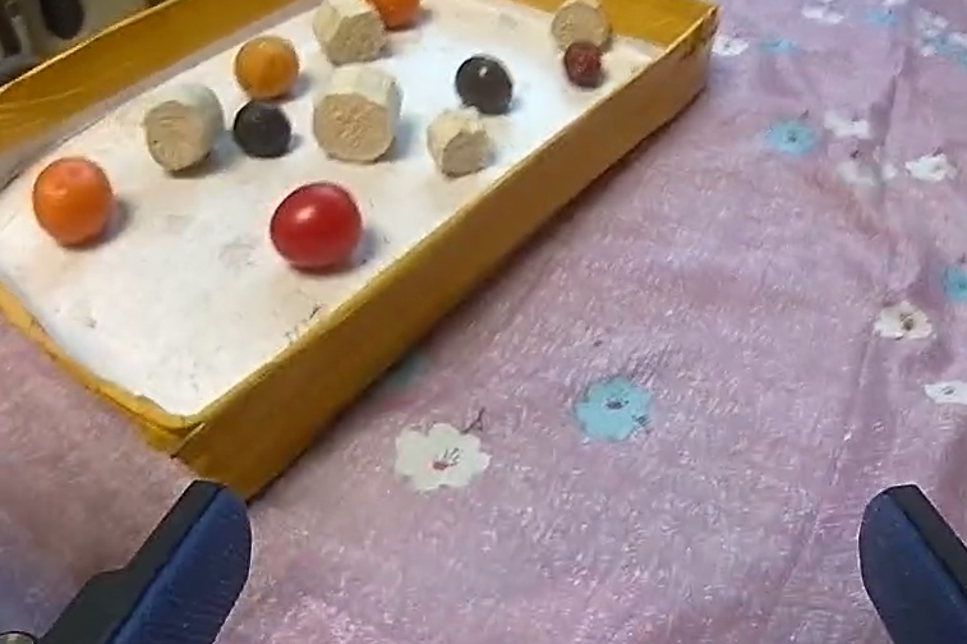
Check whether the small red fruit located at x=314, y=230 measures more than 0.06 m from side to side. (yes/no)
no
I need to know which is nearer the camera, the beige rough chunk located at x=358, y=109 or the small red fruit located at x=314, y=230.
the small red fruit
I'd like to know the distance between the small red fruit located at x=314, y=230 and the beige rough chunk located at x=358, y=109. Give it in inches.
2.8 in
